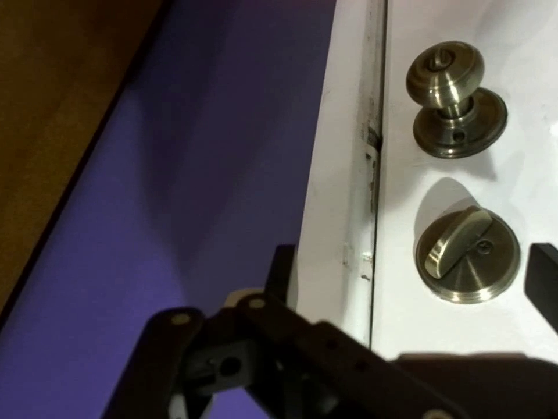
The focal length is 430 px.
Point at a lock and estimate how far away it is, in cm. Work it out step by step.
Location: (467, 249)
Edges: (433, 291), (503, 221)
Apparent size = sqrt((503 - 433)**2 + (291 - 221)**2) = 99 px
Actual size ~ 6.2 cm
Depth = focal length * actual size / apparent size = 430 * 6.2 / 99 = 26.9 cm
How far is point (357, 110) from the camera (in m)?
0.358
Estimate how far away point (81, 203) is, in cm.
48.5
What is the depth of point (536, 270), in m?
0.153
